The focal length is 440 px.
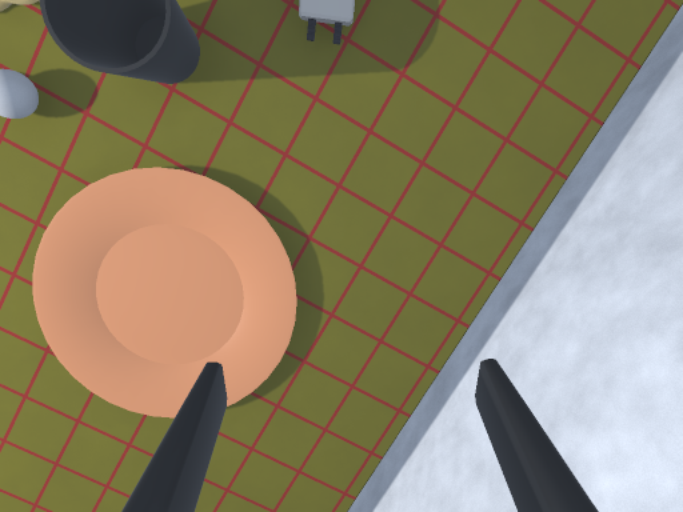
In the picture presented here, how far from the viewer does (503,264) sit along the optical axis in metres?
0.419

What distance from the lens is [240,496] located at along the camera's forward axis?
18.18 inches

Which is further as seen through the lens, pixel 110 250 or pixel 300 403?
pixel 300 403

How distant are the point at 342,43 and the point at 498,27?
0.135m

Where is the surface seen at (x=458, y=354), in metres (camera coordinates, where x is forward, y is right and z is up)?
(0.502, 0.134, -0.112)

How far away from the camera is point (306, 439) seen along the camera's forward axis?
17.73 inches

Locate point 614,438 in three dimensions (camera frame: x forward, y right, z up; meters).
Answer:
(0.269, 0.167, -0.112)

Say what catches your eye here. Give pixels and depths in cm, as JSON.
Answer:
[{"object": "cup", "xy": [126, 36], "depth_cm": 35.3}, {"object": "plate", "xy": [163, 288], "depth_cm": 41.0}, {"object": "plug", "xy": [327, 14], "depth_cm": 35.6}]

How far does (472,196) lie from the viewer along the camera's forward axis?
15.95 inches

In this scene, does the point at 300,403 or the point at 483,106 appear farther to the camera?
the point at 300,403

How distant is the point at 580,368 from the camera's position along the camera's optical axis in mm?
322

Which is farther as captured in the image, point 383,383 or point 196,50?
point 383,383

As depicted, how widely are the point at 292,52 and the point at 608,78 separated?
279 millimetres

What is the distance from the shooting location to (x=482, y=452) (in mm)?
376

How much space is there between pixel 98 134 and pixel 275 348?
248mm

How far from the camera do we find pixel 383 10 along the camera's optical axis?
0.371 metres

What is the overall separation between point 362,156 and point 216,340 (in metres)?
0.221

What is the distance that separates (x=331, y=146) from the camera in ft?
1.287
